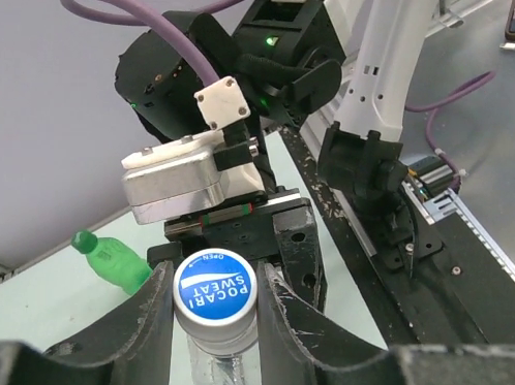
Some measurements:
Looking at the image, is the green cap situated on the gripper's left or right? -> Left
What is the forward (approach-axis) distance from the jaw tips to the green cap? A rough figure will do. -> Roughly 254 mm
